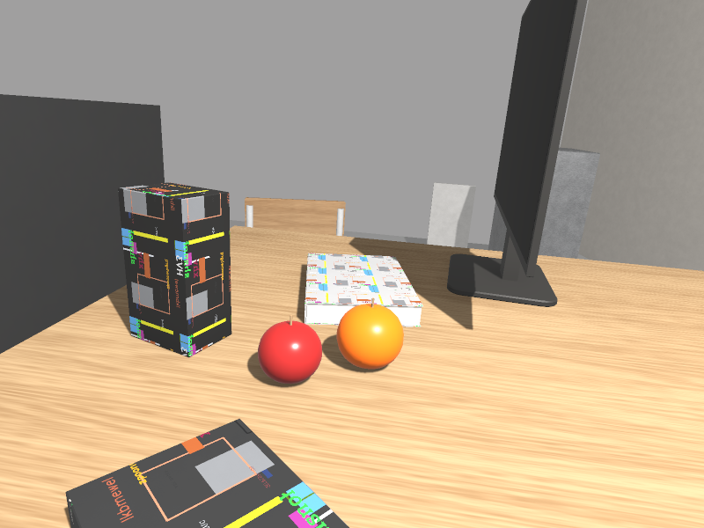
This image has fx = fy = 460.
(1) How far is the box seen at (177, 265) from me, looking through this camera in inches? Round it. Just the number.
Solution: 18
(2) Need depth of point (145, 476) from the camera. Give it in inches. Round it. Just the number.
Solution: 11
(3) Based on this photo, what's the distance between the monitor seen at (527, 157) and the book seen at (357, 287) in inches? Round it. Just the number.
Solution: 11
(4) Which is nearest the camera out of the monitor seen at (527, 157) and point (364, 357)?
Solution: point (364, 357)
